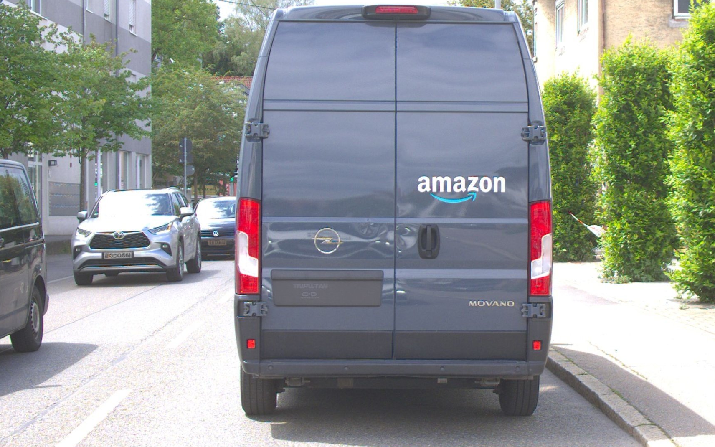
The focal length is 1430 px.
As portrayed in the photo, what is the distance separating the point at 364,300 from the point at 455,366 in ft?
2.25

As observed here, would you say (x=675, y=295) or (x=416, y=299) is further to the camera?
(x=675, y=295)

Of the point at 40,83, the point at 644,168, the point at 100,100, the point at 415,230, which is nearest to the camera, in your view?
the point at 415,230

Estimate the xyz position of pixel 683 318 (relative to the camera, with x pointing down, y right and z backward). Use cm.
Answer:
(106, 368, -1611)

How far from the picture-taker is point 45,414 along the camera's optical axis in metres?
10.0

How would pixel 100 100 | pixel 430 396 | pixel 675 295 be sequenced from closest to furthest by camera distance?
pixel 430 396
pixel 675 295
pixel 100 100

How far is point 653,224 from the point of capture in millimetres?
21729

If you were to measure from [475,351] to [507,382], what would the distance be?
270mm

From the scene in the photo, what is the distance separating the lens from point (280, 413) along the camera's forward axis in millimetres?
9437

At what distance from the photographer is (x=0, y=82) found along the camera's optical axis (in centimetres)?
3284

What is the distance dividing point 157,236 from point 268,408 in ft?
54.0

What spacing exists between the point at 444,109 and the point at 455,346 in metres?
1.44

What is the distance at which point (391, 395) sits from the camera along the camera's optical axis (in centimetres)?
959

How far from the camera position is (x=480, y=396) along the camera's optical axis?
9597mm

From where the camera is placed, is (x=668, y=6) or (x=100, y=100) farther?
(x=100, y=100)

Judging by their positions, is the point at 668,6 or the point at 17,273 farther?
the point at 668,6

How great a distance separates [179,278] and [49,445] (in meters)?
18.8

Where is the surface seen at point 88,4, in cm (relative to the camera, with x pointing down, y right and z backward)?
(-699, -864, -4602)

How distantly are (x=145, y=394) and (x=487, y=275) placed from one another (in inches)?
139

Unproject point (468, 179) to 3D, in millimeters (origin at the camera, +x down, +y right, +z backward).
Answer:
(-270, 676, -8723)

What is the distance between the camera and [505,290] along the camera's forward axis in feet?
28.6

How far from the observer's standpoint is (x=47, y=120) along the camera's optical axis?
32.8m

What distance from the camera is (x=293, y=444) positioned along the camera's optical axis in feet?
29.0
